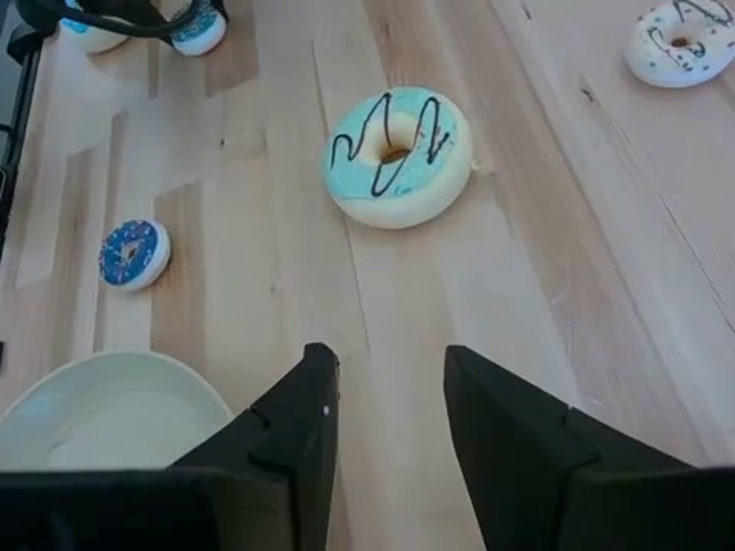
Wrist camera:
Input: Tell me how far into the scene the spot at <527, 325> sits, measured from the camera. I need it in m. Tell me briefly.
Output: The camera is separated from the spot at <527, 325> by 0.233m.
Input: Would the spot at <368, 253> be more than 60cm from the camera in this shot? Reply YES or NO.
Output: NO
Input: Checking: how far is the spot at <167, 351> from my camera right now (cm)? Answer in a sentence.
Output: The camera sees the spot at <167, 351> at a depth of 28.6cm.
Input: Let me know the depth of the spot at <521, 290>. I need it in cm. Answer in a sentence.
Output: The estimated depth of the spot at <521, 290> from the camera is 24.1cm.
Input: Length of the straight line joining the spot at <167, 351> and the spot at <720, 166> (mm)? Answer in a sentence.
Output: In the real scene, the spot at <167, 351> and the spot at <720, 166> are separated by 301mm, point to point.
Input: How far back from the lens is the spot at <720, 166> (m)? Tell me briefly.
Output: The depth of the spot at <720, 166> is 0.237m.
